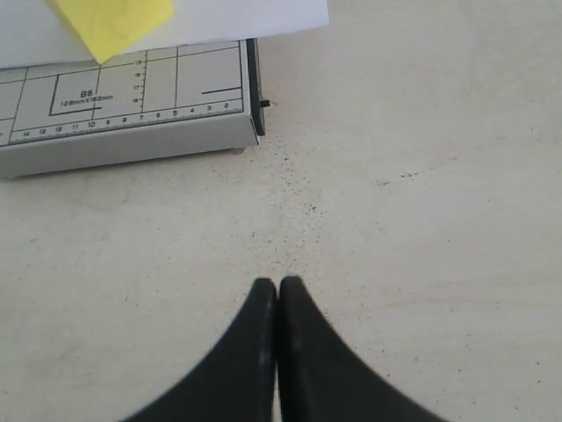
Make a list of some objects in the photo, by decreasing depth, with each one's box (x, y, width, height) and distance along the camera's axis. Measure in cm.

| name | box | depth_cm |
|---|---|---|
| white paper sheet | [0, 0, 328, 68] | 30.1 |
| gray paper cutter | [0, 40, 269, 138] | 26.0 |

